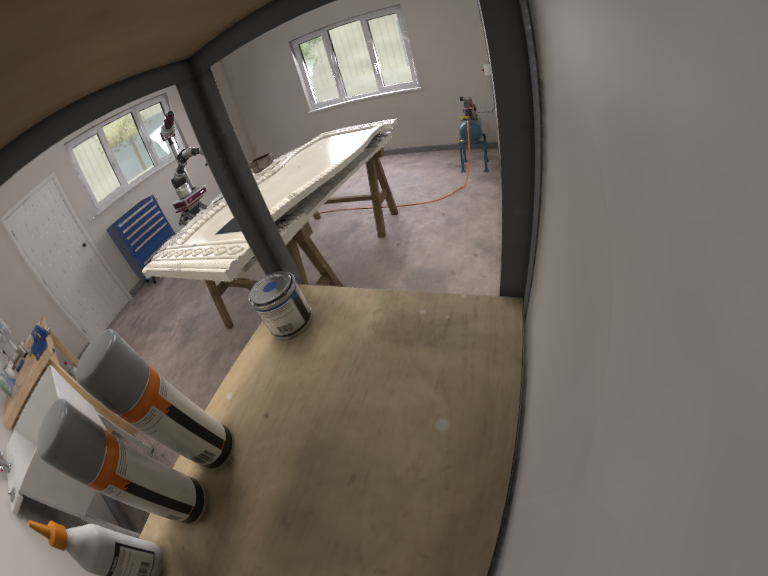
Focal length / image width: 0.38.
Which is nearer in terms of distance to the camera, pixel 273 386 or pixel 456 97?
pixel 273 386

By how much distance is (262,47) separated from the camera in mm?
3261

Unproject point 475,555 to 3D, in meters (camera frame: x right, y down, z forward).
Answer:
(0.077, 0.226, 0.163)

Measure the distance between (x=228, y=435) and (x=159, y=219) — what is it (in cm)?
384.4

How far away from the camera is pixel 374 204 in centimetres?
223.4

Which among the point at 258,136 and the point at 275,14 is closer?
the point at 275,14

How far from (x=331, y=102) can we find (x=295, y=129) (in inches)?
32.70

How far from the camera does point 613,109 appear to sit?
0.06 meters

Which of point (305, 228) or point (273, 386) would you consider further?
point (305, 228)

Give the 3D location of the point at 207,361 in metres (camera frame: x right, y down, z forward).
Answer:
(-1.243, 0.518, 1.747)

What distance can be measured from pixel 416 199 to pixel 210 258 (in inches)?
87.17

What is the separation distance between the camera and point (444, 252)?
2.04 m

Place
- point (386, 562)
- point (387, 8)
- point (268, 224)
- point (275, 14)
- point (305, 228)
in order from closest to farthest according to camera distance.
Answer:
point (386, 562)
point (275, 14)
point (268, 224)
point (305, 228)
point (387, 8)

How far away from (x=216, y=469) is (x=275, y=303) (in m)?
0.23

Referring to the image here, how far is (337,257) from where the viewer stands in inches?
90.81

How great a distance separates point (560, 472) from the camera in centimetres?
10.1

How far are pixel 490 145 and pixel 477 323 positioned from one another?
404.3 centimetres

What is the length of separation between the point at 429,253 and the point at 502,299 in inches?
68.08

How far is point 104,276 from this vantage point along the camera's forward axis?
2502 millimetres

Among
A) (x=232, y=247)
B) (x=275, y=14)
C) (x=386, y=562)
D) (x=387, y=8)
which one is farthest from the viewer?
(x=387, y=8)

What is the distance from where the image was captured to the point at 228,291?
7.684 feet

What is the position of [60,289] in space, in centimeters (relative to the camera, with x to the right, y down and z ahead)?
(-383.3, 1.8, 189.7)

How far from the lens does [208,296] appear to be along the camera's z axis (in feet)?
7.79
